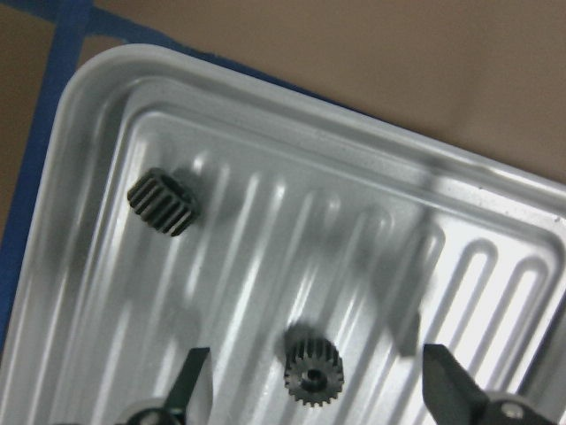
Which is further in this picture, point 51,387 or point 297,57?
point 51,387

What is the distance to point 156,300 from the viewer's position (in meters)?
0.15

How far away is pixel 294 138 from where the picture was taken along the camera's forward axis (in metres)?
0.14

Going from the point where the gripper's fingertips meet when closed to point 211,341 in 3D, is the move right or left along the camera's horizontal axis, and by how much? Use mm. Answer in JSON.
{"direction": "left", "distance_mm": 39}

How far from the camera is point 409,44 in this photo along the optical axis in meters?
0.14

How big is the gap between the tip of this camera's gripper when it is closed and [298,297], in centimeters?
2.8

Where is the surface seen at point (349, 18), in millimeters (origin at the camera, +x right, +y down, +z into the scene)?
(22, -64, 136)

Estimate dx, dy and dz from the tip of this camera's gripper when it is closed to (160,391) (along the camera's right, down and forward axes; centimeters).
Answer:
(-6.0, 1.2, 0.0)

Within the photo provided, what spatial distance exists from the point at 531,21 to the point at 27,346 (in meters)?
0.21

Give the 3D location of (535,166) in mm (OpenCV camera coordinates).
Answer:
(88, -16, 145)

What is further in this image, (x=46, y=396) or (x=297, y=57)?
(x=46, y=396)

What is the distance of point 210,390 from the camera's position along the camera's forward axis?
14.7cm

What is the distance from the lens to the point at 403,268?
0.15m

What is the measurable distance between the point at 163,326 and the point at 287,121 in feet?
0.29

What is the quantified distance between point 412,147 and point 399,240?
0.110ft

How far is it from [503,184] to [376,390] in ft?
0.30

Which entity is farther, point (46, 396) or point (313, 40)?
point (46, 396)

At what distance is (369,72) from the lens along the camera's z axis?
5.49 inches

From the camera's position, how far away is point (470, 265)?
150mm

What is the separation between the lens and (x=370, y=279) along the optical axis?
151 mm

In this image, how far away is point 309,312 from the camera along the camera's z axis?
0.15 metres

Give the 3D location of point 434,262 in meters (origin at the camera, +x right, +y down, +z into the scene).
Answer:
(0.054, 0.018, 0.150)

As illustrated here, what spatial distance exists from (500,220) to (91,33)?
6.11 inches

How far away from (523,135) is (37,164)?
0.563ft
